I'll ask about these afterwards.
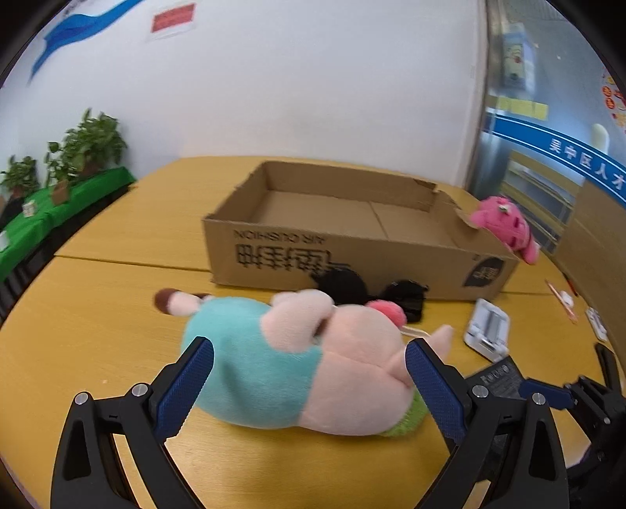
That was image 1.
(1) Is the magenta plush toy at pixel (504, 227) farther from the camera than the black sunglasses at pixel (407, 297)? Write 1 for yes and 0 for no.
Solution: 1
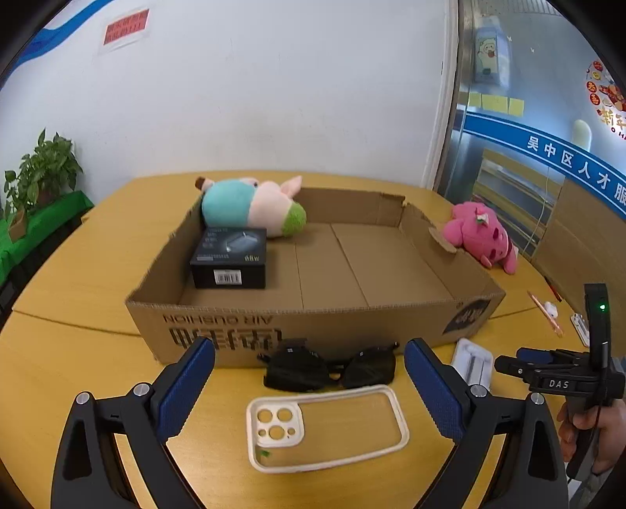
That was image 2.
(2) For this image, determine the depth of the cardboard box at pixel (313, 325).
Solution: 0.205m
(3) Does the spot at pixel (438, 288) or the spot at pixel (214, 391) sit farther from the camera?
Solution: The spot at pixel (438, 288)
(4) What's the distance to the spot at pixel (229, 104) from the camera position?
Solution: 0.702m
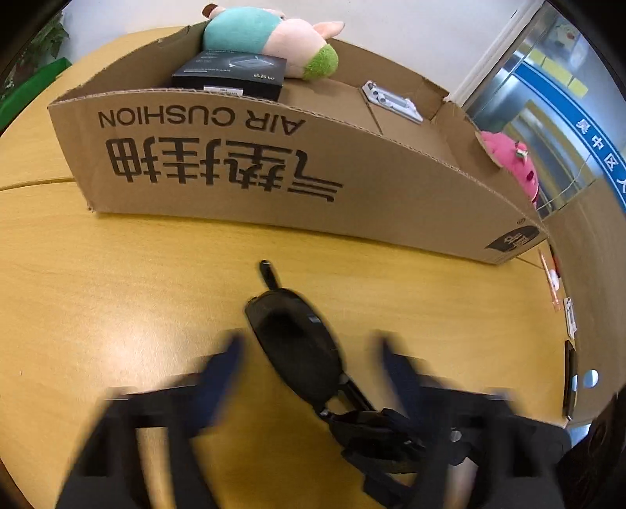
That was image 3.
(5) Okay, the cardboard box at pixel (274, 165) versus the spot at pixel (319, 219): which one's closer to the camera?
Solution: The cardboard box at pixel (274, 165)
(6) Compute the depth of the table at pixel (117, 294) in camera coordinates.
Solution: 0.107m
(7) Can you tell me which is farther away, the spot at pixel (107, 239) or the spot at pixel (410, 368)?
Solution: The spot at pixel (107, 239)
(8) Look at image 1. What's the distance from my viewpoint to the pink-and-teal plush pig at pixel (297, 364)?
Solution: 0.129m
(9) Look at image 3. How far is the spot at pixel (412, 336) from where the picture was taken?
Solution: 0.158m
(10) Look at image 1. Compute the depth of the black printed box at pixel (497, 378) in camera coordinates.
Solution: 0.161m
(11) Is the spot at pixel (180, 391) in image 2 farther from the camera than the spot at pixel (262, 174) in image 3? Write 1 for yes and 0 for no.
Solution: 0
